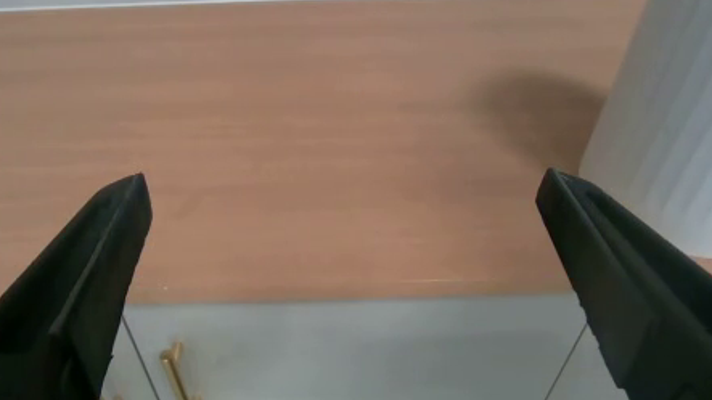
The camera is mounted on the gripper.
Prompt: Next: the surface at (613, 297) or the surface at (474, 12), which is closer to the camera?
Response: surface at (613, 297)

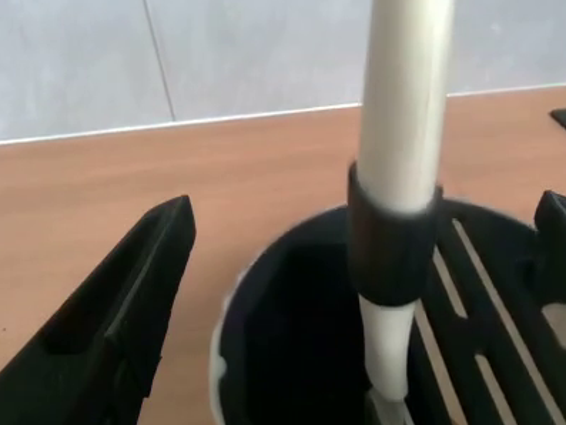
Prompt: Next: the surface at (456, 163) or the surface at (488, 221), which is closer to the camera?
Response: surface at (488, 221)

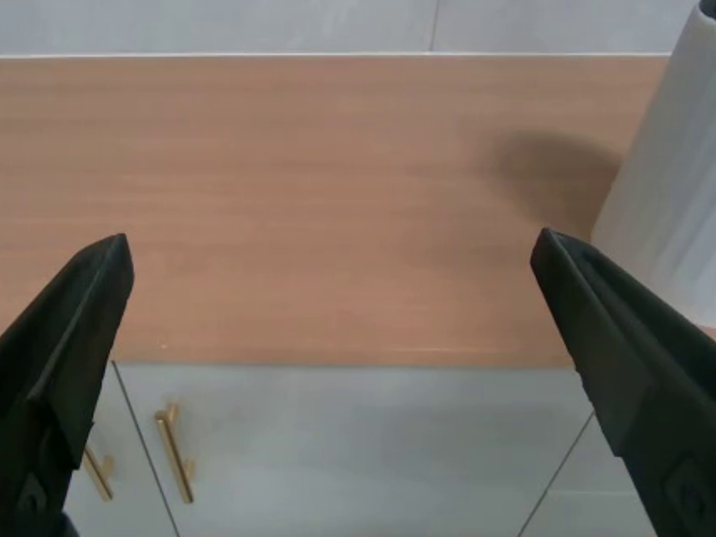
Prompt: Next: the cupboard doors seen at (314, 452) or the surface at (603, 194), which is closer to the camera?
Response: cupboard doors seen at (314, 452)

